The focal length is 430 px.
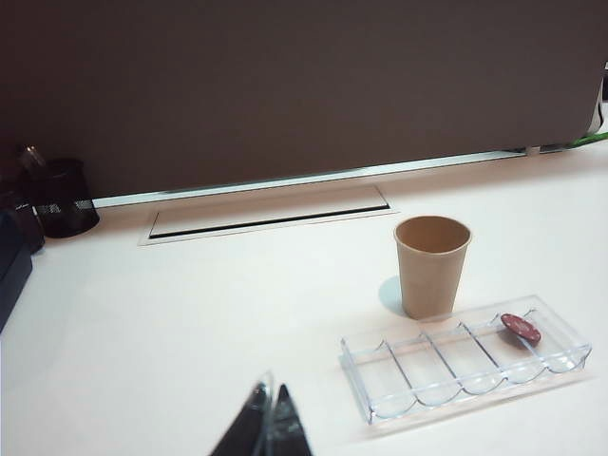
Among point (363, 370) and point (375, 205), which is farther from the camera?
point (375, 205)

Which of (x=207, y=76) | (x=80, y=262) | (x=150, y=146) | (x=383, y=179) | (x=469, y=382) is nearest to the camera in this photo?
(x=469, y=382)

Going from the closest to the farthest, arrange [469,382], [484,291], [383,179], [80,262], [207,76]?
[469,382] < [484,291] < [80,262] < [207,76] < [383,179]

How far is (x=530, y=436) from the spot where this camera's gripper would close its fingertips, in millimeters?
316

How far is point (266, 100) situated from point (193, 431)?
49.3 centimetres

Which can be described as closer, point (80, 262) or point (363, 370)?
point (363, 370)

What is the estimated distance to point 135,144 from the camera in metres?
0.686

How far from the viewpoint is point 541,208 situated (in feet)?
2.094

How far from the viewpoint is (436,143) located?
766 mm

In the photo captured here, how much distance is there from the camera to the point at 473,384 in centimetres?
37.4

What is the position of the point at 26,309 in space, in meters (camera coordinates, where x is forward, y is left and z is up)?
(0.513, 0.339, -0.095)

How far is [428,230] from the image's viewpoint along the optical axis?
0.456m

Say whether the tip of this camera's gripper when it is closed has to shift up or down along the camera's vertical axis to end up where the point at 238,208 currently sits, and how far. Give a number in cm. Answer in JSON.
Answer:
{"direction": "up", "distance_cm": 7.2}

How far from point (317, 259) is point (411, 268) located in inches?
6.81

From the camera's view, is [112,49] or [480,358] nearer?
[480,358]

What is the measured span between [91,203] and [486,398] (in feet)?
2.067

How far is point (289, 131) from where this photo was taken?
71.2cm

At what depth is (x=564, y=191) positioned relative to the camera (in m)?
0.680

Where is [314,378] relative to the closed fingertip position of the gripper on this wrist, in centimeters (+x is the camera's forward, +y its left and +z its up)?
(29.7, -1.2, -9.8)

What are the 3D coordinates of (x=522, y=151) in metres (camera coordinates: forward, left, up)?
(0.829, -0.401, 0.149)

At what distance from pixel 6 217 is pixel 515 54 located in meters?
0.775

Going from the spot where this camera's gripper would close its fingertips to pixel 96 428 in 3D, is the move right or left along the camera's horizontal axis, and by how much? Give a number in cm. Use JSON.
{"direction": "left", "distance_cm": 17.1}

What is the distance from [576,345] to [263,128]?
519 mm

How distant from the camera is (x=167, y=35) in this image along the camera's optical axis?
0.612m

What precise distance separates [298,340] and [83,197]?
1.466 feet

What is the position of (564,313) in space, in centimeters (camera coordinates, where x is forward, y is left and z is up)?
(44.2, -25.7, -8.6)

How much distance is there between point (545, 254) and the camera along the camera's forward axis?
21.12 inches
